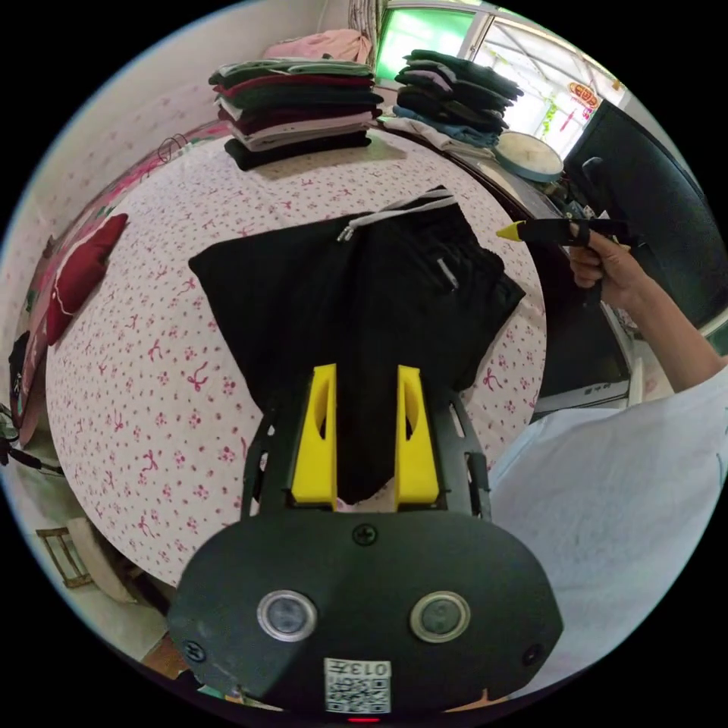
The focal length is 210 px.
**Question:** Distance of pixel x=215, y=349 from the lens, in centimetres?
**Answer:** 23.2

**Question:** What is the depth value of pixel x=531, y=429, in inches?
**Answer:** 10.4

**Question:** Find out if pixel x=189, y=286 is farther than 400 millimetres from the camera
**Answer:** No.

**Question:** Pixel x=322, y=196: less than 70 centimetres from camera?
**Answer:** Yes.

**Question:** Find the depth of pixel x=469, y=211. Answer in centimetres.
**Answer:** 40.1

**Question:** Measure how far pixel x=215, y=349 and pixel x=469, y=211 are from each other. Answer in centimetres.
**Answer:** 59.2

